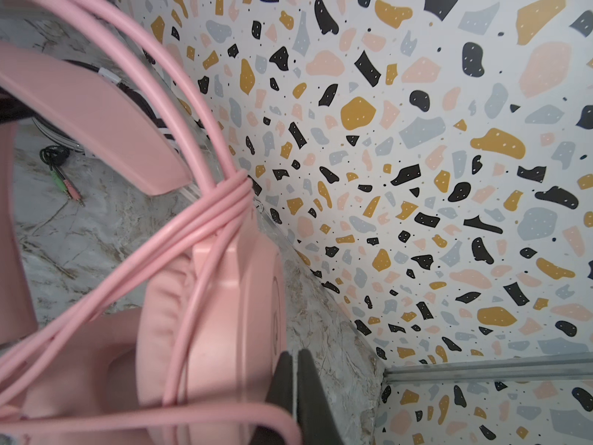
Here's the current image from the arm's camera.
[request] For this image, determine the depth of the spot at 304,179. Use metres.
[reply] 0.598m.
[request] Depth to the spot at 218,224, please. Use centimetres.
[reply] 8.9cm.
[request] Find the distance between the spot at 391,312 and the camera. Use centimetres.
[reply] 66.7cm.
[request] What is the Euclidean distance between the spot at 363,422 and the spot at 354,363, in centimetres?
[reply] 11.8cm.
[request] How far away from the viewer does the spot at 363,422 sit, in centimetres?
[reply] 61.3cm.
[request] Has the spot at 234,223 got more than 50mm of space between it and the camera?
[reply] Yes.
